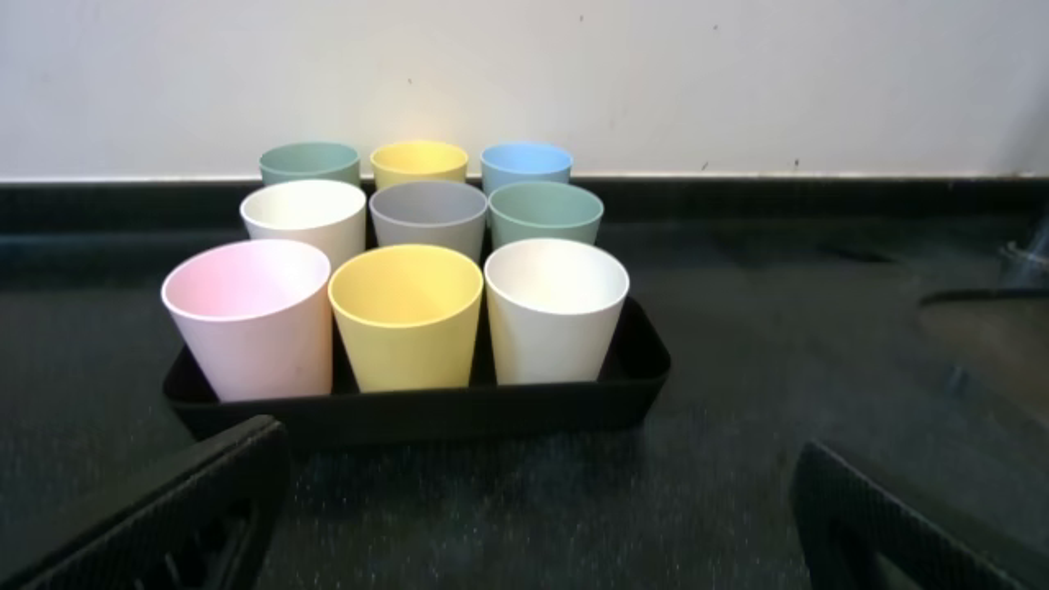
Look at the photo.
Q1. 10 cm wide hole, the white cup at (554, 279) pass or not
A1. yes

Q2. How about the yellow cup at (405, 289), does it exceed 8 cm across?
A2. no

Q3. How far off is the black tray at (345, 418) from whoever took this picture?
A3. 26.2 cm

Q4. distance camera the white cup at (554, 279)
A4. 30.9 cm

